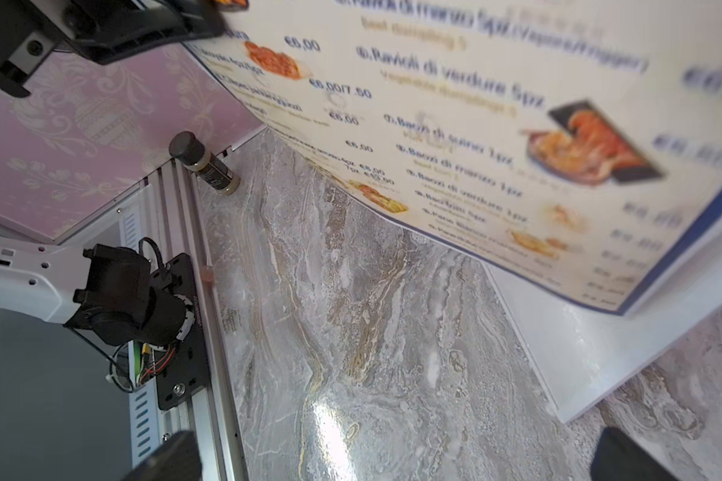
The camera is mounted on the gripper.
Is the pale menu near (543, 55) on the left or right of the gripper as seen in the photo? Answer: right
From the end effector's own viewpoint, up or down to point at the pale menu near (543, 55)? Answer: up
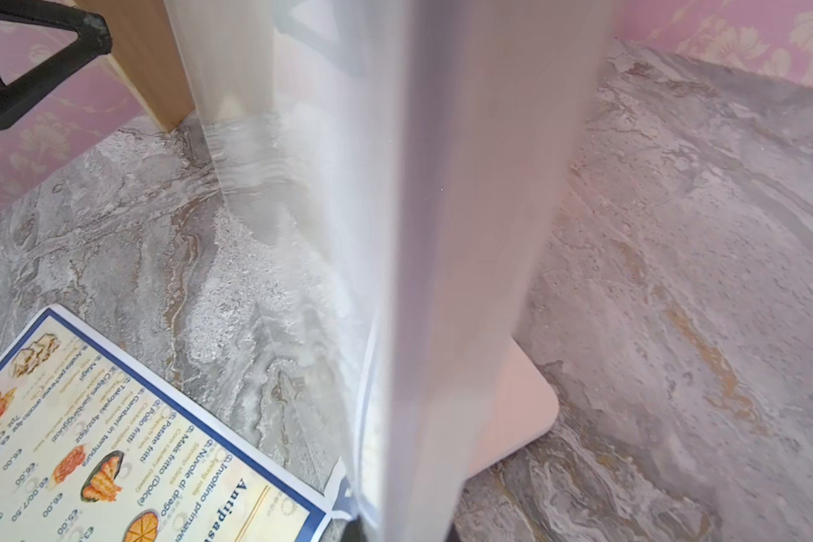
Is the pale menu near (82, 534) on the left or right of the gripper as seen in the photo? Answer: left
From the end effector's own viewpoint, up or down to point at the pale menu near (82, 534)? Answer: down
